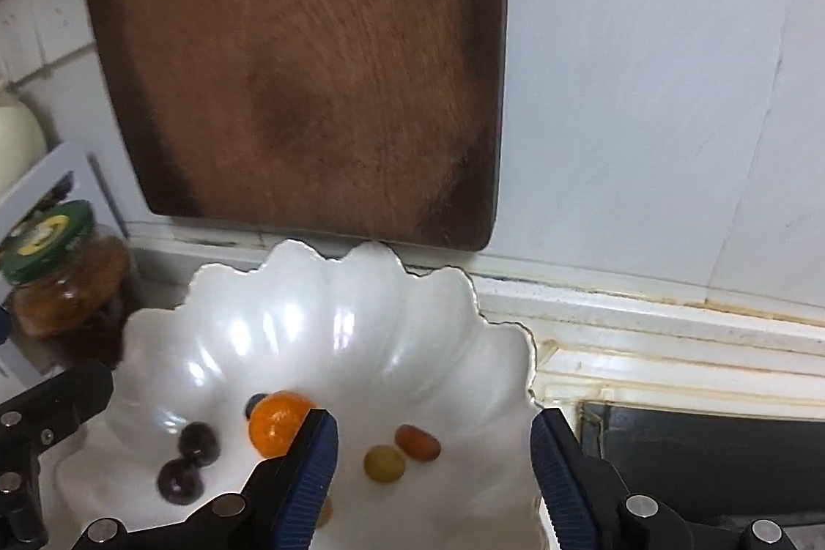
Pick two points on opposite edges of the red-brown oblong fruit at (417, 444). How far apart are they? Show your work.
True size ≈ 2.8 cm
Endpoints: (395, 433), (439, 455)
Size in the image = √((439 − 395)² + (455 − 433)²) = 49 px
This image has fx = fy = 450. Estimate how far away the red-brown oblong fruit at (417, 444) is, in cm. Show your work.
Distance = focal length × true size / size in the image = 450 × 2.8 / 49 = 25.7 cm
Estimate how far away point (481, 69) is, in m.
0.183
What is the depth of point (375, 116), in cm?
21.3
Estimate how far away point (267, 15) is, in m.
0.184
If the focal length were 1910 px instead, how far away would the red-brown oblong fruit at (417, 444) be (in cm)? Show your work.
Distance = focal length × true size / size in the image = 1910 × 2.8 / 49 = 109.1 cm
